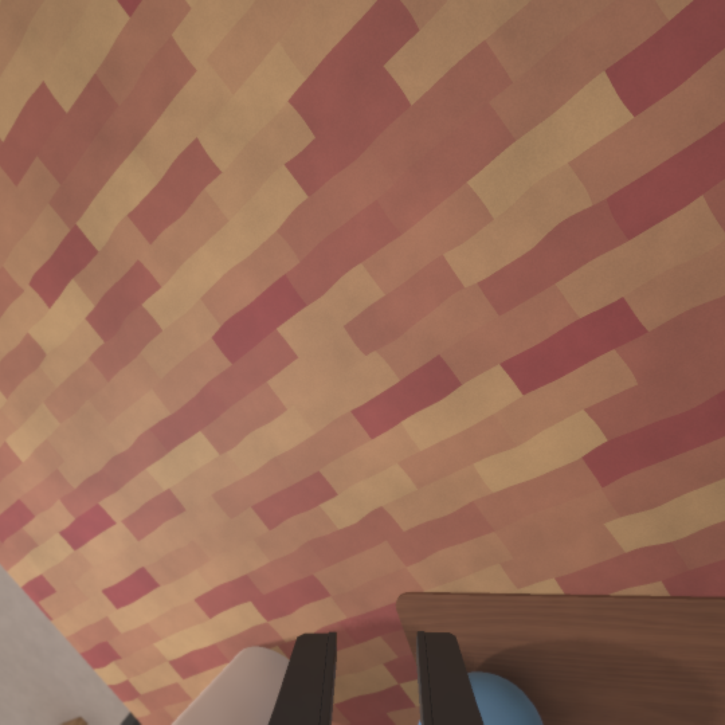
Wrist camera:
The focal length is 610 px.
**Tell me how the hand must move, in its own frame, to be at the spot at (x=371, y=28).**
Left: 0.1 cm, up: 14.1 cm, forward: 15.6 cm.

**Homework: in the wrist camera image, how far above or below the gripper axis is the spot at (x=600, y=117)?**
Up: 11.0 cm.

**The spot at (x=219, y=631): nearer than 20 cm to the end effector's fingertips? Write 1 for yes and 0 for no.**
0

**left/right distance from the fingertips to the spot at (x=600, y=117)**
Right: 8.0 cm.

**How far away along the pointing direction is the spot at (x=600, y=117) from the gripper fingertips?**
Around 12.5 cm.

